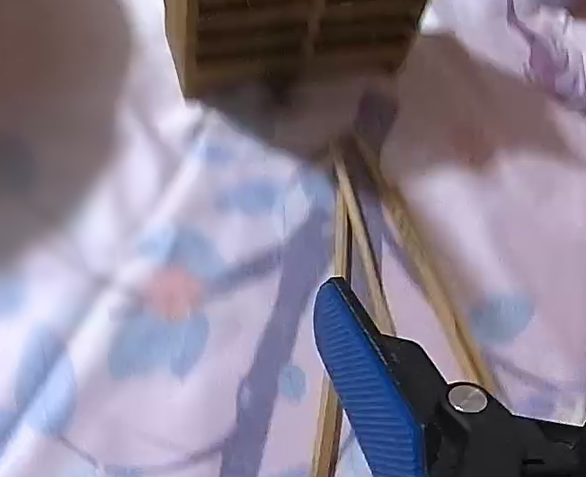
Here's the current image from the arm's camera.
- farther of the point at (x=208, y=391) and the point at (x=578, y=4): point at (x=578, y=4)
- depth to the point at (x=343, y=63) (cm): 31.1
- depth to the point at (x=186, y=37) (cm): 25.2
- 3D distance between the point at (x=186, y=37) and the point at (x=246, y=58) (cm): 3.9
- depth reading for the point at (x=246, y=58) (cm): 28.0
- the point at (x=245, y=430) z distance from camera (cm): 22.6
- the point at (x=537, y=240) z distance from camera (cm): 30.3
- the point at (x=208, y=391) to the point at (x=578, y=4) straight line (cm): 43.8
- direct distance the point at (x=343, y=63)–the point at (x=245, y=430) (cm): 20.6
